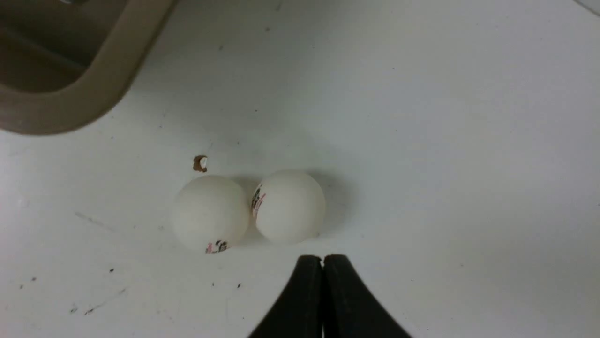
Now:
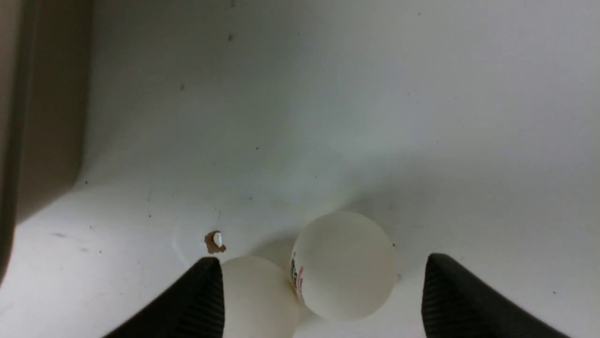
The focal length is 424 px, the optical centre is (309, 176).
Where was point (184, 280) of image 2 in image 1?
on the gripper
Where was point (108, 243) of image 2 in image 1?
[120, 134]
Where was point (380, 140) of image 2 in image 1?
[340, 138]
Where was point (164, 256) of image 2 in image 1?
[159, 159]
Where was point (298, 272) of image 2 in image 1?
[260, 196]
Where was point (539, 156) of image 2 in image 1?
[435, 189]
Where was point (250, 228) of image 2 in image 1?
[229, 163]
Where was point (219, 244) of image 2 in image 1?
[203, 166]
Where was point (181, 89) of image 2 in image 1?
[218, 48]
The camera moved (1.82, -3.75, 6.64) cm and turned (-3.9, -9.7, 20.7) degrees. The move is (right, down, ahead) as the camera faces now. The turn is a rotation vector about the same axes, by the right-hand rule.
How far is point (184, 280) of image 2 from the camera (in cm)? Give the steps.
In image 1: it moves with the camera, so can't triangulate
Depth ≈ 9.9 cm
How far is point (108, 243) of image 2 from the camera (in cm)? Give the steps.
In image 1: (120, 134)
Lens distortion: small
Corrected for the turn = (120, 134) rotated by (3.9, 9.7, -20.7) degrees = (191, 162)
Shift in x = 191 − 108 = 83 px
Pixels from centre = 191 − 309 = -118 px
Depth = (focal length × move right − pixels from centre × move ahead) ÷ shift = (424 × 1.82 − (-118) × 6.64) ÷ 83 = (771.68 − (-783.52)) ÷ 83 = 1555.2 ÷ 83 = 18.7 cm
